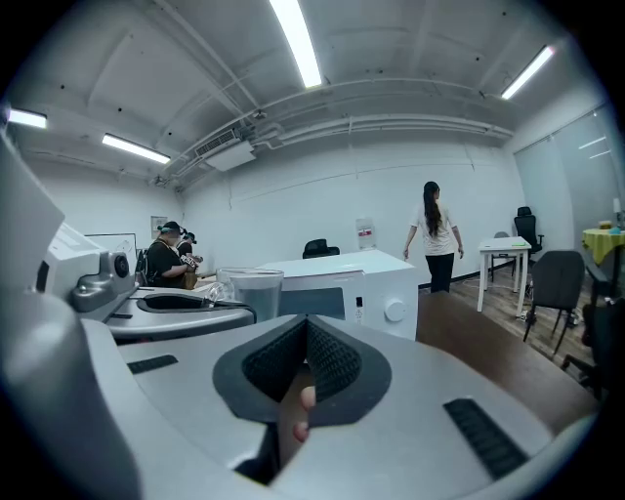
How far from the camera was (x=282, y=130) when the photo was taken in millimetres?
2064

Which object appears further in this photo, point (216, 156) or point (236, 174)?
point (236, 174)

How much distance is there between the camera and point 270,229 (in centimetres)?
267.7

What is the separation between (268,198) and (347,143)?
5.871ft

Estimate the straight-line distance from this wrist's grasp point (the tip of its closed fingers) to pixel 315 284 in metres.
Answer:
0.194

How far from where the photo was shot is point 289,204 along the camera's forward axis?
257.9 cm

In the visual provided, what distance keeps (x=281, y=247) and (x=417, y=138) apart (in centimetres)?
326.2

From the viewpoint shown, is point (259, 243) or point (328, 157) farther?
point (259, 243)

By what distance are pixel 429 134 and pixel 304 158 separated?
8.115ft

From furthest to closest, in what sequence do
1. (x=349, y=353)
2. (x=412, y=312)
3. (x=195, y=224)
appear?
1. (x=195, y=224)
2. (x=412, y=312)
3. (x=349, y=353)

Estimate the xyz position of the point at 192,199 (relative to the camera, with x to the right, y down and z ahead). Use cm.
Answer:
(-310.7, -124.1, 321.0)

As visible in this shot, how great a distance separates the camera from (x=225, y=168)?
259.4 cm

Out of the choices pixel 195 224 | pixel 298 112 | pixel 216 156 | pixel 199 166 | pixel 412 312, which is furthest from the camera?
pixel 195 224

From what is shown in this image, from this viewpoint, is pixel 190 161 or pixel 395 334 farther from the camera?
pixel 190 161

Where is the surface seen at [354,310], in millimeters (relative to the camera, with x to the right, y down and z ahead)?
(92, 131, 283)

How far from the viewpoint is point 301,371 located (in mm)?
304

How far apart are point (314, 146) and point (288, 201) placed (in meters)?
1.151

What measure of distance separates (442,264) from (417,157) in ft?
6.389

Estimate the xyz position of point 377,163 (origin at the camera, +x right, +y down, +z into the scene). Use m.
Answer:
(1.147, -1.415, 2.195)

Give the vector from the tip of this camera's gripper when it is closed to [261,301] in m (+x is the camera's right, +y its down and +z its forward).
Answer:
(-0.044, 0.004, 0.037)

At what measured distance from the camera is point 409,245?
6.980ft

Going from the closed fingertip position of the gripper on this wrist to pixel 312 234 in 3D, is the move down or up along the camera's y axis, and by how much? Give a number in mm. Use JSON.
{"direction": "up", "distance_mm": 251}

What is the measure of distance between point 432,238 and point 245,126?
3189 millimetres

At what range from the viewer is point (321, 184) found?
7.978 ft

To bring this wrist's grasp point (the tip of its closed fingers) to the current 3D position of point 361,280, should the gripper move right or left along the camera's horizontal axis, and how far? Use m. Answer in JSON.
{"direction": "right", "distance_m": 0.107}

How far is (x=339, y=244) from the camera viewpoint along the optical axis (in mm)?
2394

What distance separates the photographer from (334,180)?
2377 millimetres
